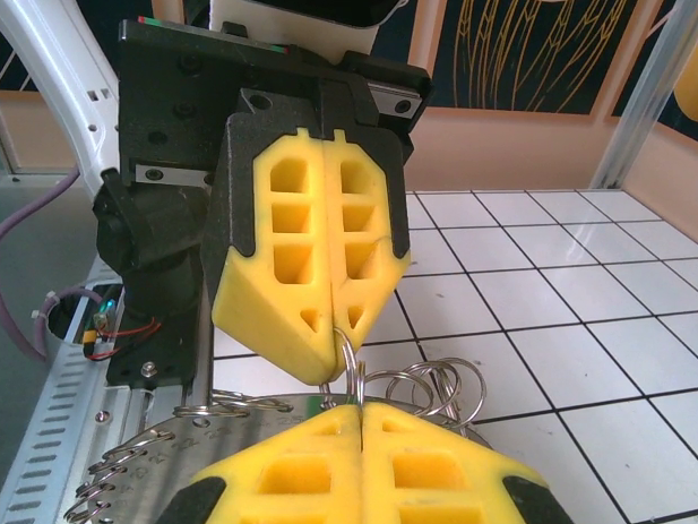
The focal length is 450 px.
How much more distant from the viewpoint is the spot at pixel [551, 429] than the spot at pixel [309, 436]?
Looks like 30.7 centimeters.
Is the spot at pixel [613, 96] or is the spot at pixel [248, 474] the farther one from the camera?
The more distant is the spot at pixel [613, 96].
Please report the distance between the lens and the spot at pixel [27, 395].
Depth: 36.0 centimeters.
Guess how far the spot at pixel [468, 168] is from the lens.
Roughly 78.1 centimeters.
